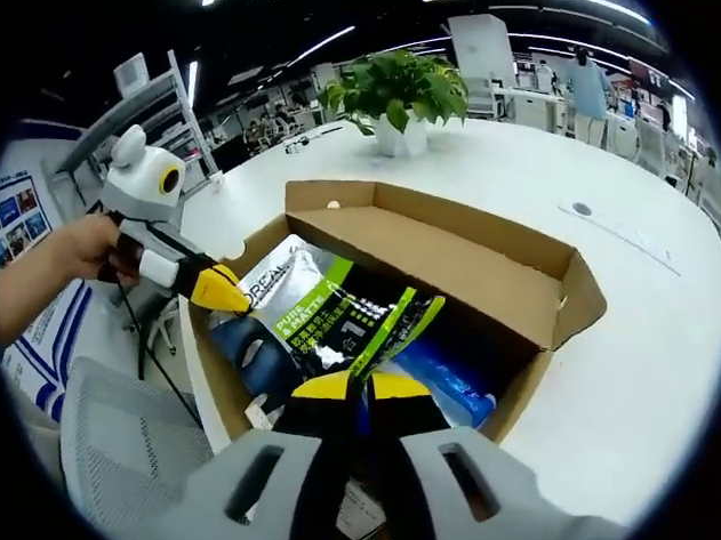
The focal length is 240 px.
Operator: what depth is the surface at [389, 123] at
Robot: about 0.504 m
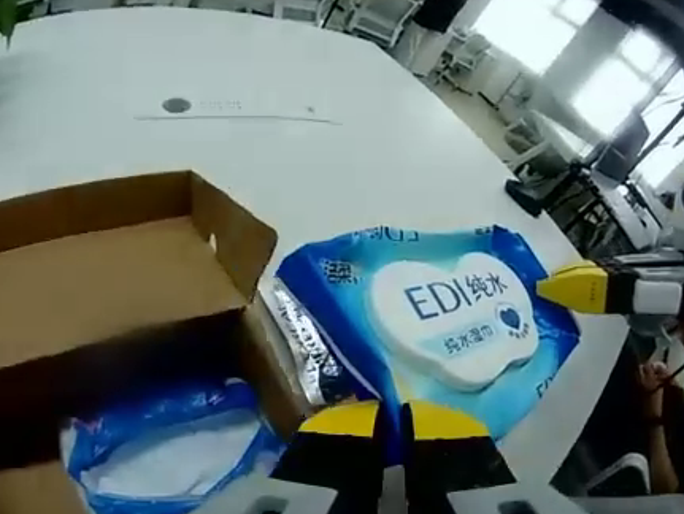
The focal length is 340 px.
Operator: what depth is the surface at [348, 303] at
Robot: about 0.127 m
